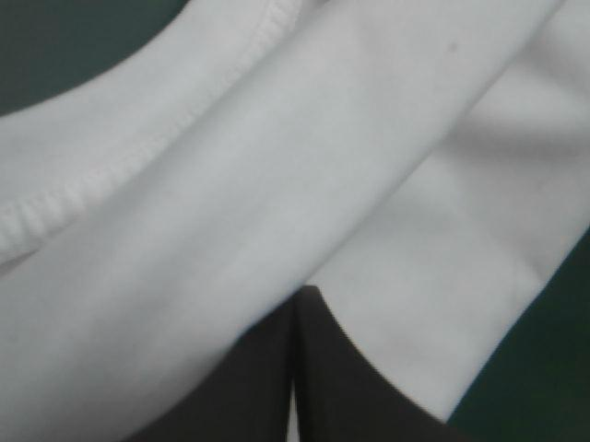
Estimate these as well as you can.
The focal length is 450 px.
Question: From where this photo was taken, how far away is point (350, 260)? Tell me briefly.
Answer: Point (350, 260) lies at roughly 15.2 cm from the camera.

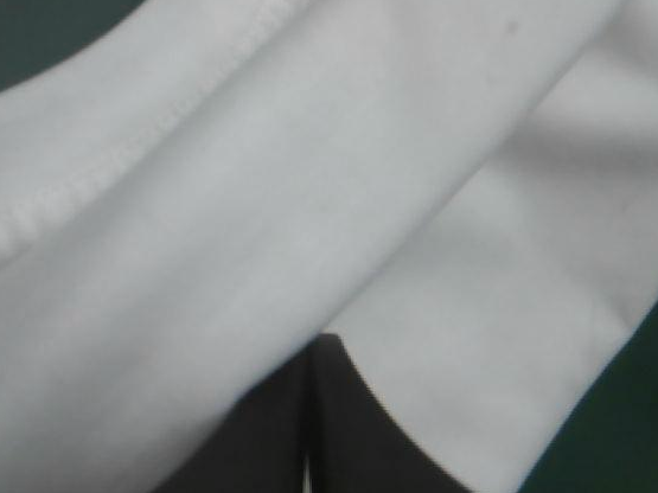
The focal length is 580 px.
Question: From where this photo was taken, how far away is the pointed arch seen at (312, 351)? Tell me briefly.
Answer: The pointed arch seen at (312, 351) lies at roughly 10.7 cm from the camera.

